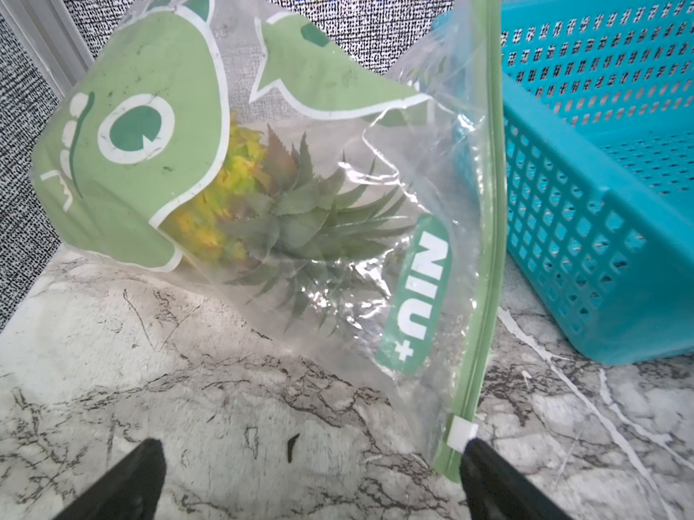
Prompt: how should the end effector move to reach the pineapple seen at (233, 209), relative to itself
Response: left: 4 cm, up: 5 cm, forward: 9 cm

